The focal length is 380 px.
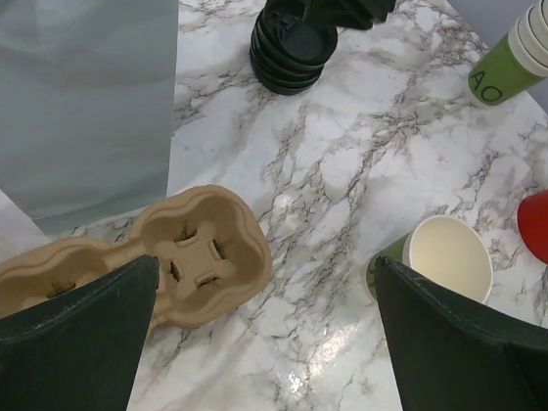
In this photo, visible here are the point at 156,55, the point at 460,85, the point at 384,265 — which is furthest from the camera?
the point at 460,85

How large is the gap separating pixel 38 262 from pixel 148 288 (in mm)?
182

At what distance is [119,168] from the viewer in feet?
0.937

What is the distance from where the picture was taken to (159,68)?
0.650ft

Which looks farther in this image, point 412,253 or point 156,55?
point 412,253

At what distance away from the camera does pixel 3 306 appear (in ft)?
0.903

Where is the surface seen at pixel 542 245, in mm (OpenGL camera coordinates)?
(355, -52, -493)

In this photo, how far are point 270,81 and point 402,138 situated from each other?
19.3 centimetres

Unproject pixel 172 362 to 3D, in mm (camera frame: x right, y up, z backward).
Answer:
(-91, -142, -343)

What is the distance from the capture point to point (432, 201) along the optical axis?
0.490 m

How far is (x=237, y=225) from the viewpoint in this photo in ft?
1.088

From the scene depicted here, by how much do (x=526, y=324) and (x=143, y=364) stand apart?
327 millimetres

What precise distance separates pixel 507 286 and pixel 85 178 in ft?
1.626

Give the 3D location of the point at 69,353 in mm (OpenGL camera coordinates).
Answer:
(-47, -34, -87)

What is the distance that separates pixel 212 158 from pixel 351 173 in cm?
16.8

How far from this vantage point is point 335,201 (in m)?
0.447

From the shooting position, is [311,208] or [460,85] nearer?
[311,208]

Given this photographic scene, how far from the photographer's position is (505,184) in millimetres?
538

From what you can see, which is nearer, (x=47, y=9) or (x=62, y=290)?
(x=47, y=9)

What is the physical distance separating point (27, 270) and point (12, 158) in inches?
3.63

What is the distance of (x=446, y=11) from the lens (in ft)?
2.064

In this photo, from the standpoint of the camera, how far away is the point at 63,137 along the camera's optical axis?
22.4cm

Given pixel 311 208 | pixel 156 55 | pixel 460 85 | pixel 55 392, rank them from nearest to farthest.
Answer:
pixel 55 392, pixel 156 55, pixel 311 208, pixel 460 85
